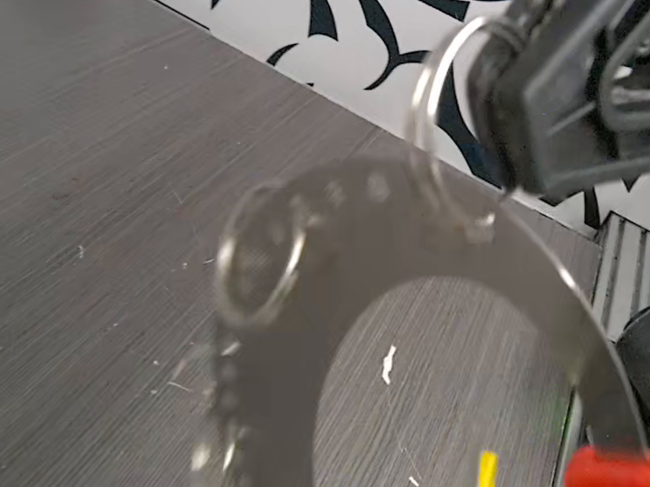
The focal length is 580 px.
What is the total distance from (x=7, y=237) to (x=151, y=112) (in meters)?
0.190

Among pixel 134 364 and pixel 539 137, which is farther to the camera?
pixel 134 364

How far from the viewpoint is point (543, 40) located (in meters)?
0.066

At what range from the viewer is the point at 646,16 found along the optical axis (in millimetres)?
67

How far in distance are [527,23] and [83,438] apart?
0.396m

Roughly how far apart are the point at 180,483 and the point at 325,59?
53.3 cm

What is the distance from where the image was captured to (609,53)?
6.7 cm

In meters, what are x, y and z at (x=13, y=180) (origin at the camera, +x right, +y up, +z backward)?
(-0.240, 0.050, -0.540)

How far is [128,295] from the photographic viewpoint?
1.570 ft

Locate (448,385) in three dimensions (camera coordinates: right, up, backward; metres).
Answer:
(0.102, -0.106, -0.464)

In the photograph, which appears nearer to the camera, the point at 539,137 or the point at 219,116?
the point at 539,137

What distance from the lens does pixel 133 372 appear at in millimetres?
437

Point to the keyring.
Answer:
(507,270)

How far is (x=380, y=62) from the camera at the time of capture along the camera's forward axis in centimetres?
73.2

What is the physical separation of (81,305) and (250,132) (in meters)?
0.250

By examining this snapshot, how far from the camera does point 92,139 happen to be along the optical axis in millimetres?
590

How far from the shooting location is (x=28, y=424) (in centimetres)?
40.5

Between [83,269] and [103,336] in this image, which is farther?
[83,269]
